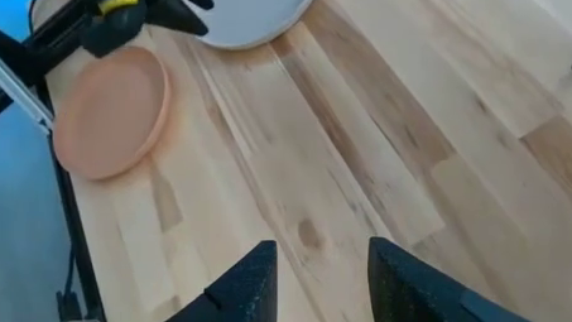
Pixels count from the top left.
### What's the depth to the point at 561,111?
13.5 inches.

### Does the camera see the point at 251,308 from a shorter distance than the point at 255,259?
Yes.

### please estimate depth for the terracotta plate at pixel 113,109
21.7 inches.

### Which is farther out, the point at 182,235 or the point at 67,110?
The point at 67,110.

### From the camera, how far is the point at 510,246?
12.7 inches.

